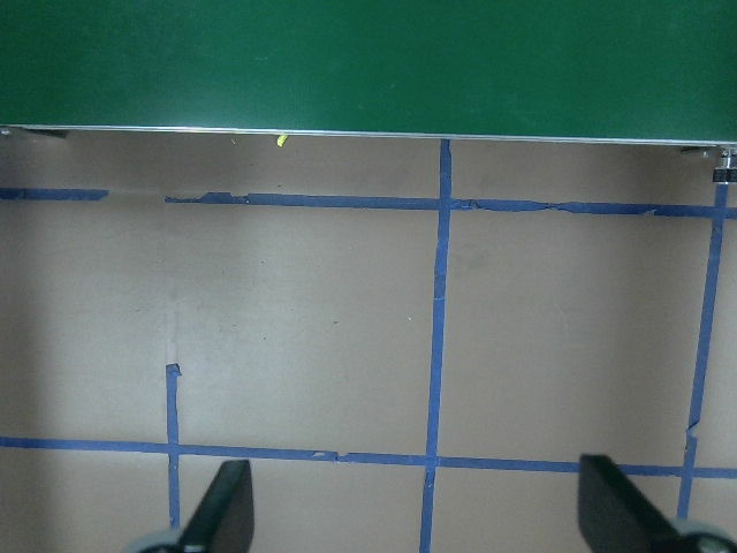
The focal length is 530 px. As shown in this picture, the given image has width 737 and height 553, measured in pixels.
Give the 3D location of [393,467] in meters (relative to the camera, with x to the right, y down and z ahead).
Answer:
(0.019, 0.183, 0.509)

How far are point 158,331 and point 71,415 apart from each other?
12.3cm

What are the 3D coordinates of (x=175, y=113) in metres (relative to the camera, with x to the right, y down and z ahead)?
(-0.148, -0.121, 0.398)

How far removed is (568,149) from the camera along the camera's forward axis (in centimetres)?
46.5

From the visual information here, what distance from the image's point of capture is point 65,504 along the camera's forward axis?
526 mm

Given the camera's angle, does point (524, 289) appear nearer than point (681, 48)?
No

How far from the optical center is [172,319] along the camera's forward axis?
498 mm

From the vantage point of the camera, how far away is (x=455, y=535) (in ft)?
1.69

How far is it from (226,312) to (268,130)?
0.18m

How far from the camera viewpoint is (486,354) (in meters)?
0.49

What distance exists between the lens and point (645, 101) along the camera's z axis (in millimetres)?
387

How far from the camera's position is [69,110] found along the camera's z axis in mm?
400

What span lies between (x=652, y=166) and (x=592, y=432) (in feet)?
0.81

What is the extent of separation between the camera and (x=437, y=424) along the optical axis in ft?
1.65

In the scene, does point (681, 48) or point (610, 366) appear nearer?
point (681, 48)

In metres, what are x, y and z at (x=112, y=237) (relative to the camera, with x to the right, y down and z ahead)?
(-0.240, -0.035, 0.489)

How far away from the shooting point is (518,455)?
0.50m

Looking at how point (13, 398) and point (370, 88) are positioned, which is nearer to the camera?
point (370, 88)

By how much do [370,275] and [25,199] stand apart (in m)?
0.32

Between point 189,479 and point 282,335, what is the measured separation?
0.566ft

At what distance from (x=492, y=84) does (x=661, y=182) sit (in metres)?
0.19
